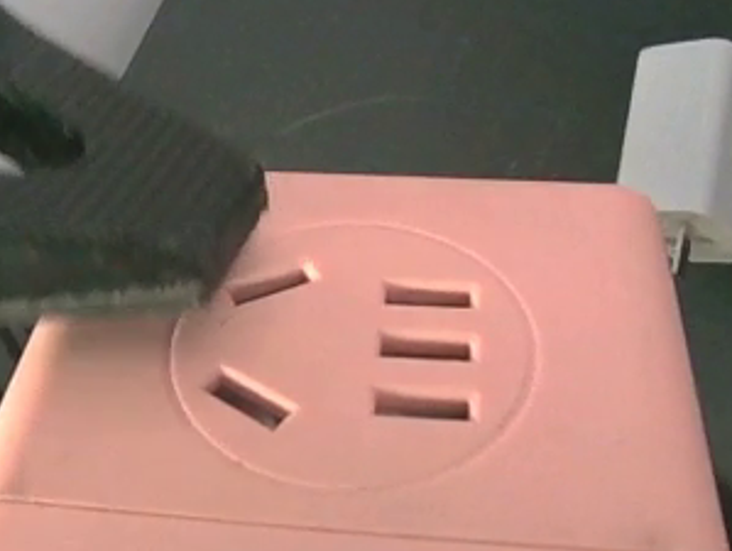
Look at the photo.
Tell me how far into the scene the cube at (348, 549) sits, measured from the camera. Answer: 75mm.
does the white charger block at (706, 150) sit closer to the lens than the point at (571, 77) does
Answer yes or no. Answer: Yes.
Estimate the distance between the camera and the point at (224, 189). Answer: 83mm.
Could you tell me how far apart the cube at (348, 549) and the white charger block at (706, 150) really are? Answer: 221mm.
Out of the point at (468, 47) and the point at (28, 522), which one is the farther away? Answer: The point at (468, 47).
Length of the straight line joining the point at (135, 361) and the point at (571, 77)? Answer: 303mm.
